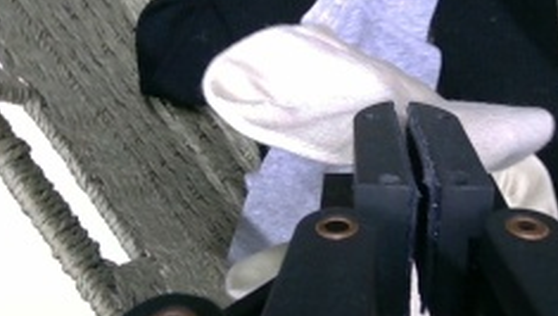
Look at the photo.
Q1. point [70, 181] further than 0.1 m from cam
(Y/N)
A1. Y

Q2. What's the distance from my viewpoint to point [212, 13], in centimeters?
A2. Looks like 28.0 cm.

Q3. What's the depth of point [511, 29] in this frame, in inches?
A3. Close to 10.3 in.

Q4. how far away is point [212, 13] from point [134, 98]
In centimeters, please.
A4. Looks like 6.5 cm.

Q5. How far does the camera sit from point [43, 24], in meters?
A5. Around 0.304 m.

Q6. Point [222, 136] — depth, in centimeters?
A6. Point [222, 136] sits about 29.1 cm away.

